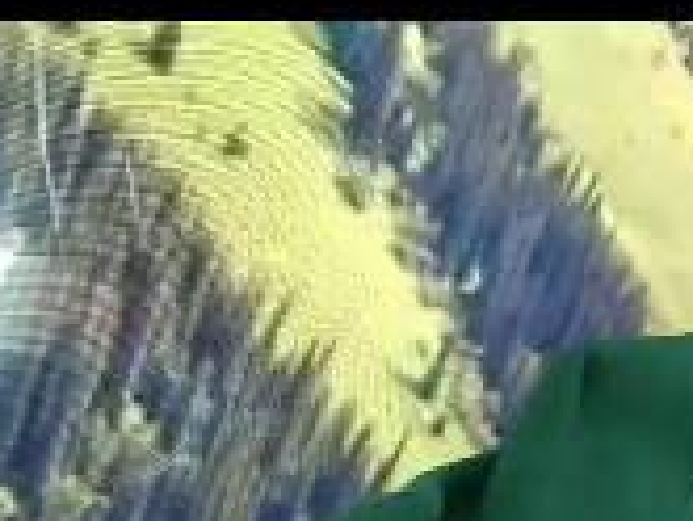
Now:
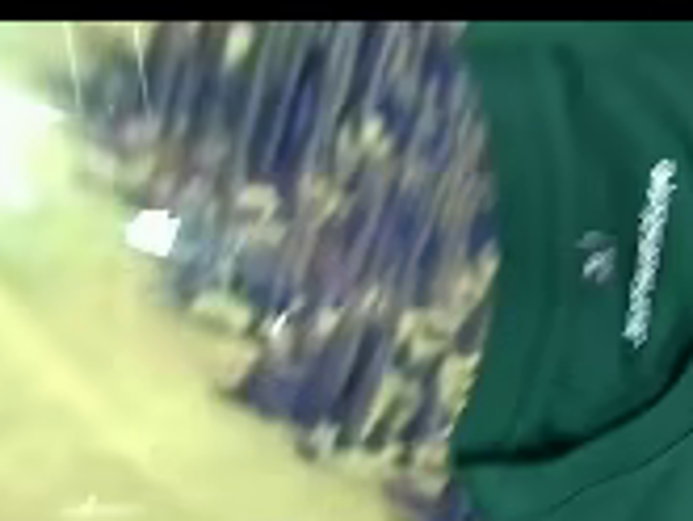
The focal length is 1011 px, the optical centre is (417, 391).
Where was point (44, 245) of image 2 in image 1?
out of view
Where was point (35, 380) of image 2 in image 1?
out of view
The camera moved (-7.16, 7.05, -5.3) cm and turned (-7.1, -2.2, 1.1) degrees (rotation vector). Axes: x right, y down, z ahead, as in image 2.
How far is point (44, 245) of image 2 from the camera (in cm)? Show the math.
In image 1: out of view, so can't triangulate
Depth ≈ 28.2 cm
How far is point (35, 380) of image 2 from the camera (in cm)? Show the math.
In image 1: out of view, so can't triangulate
Depth ≈ 29.6 cm
